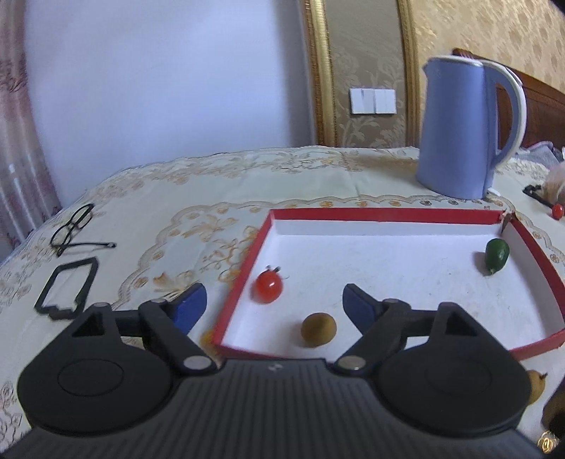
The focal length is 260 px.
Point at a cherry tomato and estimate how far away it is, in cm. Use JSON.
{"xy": [267, 287], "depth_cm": 22.3}
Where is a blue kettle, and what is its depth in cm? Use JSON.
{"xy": [459, 127], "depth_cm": 31.2}
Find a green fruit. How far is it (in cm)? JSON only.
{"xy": [496, 255], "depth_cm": 20.0}
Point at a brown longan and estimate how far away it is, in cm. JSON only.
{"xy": [317, 330], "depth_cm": 17.4}
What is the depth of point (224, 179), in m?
0.514
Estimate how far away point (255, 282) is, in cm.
22.9
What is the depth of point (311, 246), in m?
0.293
